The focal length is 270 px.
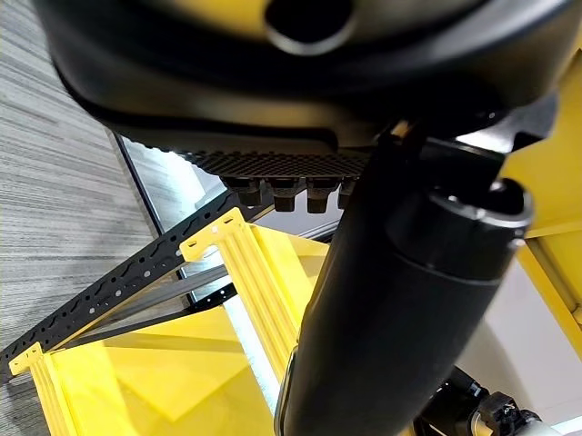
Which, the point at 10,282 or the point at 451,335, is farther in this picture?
the point at 10,282

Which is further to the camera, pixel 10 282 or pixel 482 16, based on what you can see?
pixel 10 282

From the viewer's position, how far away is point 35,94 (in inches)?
30.30

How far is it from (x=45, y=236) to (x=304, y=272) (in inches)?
25.73

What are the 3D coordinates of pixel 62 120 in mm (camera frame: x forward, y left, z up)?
(814, 720, 321)

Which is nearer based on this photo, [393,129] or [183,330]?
[393,129]

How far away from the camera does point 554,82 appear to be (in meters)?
0.042

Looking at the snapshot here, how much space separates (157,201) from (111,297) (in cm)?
69.3

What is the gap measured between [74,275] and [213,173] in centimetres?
78.4

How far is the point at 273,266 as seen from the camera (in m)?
0.296

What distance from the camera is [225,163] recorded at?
65 millimetres

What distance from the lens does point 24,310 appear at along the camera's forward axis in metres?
0.530

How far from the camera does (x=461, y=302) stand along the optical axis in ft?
0.162

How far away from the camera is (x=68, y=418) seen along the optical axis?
36.0cm

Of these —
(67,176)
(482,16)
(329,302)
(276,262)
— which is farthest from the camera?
(67,176)

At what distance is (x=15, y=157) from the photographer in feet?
2.137

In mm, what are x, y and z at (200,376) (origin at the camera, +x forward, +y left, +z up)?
(637, 241, -343)

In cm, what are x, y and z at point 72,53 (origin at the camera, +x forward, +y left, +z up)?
(3.9, 3.3, 2.5)

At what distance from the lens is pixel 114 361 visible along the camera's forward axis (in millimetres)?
464

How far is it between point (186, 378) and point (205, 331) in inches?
5.08

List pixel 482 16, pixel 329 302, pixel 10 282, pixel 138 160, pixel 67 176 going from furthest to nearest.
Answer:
pixel 138 160 > pixel 67 176 > pixel 10 282 > pixel 329 302 > pixel 482 16

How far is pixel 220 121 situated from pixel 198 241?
310 millimetres

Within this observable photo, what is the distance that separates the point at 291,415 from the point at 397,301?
60 millimetres
